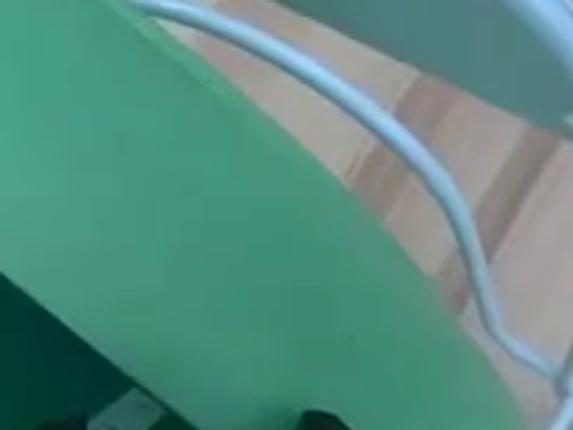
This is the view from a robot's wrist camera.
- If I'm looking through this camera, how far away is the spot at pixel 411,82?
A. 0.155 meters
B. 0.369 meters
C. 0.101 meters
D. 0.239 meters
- B
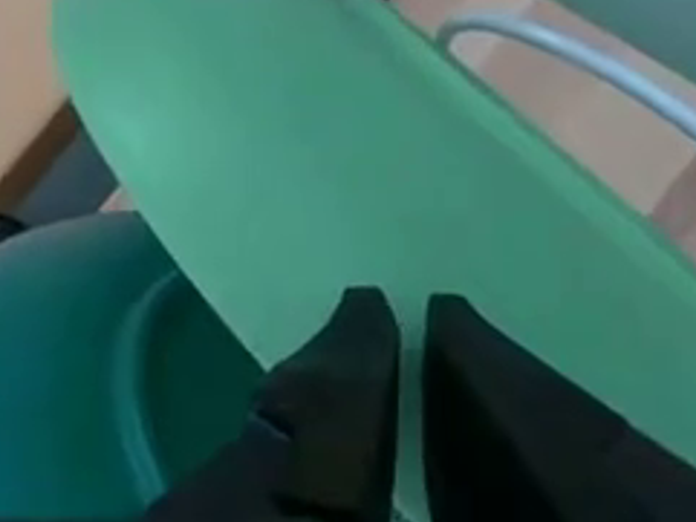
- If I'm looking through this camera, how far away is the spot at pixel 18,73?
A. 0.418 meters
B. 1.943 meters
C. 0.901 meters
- A
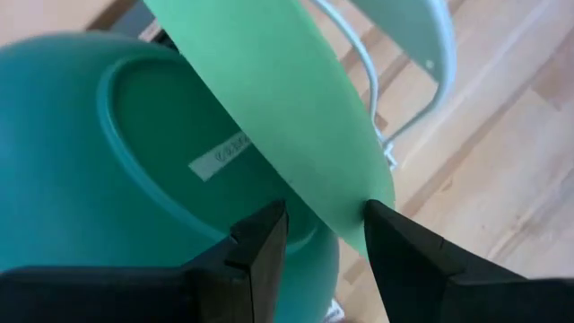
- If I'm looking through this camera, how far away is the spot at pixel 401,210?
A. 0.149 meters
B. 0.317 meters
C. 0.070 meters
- B
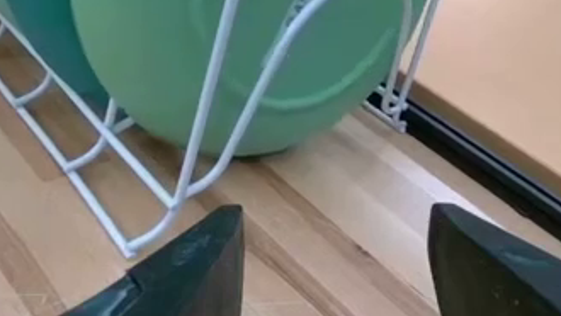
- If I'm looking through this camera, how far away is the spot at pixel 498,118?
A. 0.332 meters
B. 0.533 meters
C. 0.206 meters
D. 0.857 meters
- B
